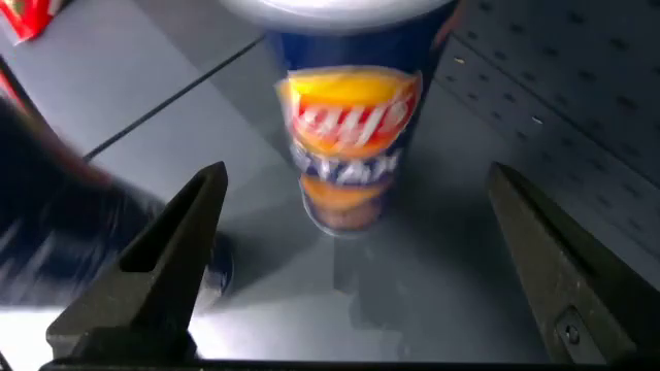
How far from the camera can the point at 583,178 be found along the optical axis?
10.28 inches

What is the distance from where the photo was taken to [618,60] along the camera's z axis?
0.640ft

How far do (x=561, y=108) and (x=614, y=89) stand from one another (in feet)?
0.117

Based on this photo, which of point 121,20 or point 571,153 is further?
point 121,20

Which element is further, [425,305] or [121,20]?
[121,20]

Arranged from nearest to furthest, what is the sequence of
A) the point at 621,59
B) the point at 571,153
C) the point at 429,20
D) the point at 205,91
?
the point at 429,20, the point at 621,59, the point at 571,153, the point at 205,91

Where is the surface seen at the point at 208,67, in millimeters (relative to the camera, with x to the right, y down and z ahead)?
(-114, -114, 326)

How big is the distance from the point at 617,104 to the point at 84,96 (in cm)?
42.3

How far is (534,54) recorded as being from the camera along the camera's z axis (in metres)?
0.231

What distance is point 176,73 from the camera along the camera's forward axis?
323 millimetres

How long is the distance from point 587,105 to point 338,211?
188 mm

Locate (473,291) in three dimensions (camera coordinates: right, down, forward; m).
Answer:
(0.105, 0.076, 0.242)

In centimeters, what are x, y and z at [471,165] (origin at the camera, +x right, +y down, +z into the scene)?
(12.0, -1.7, 28.2)

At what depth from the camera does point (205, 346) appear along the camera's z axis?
9.20 inches

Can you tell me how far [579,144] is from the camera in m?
0.247

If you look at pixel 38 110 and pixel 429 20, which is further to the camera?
pixel 38 110

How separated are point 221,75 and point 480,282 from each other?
0.936 feet

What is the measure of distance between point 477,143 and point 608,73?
0.333ft

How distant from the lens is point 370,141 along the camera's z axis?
10.7 cm

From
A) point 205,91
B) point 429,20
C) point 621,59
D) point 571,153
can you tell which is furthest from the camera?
point 205,91

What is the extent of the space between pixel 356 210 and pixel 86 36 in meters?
0.348

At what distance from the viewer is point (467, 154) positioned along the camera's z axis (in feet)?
0.938

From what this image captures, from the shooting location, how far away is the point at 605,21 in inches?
7.39
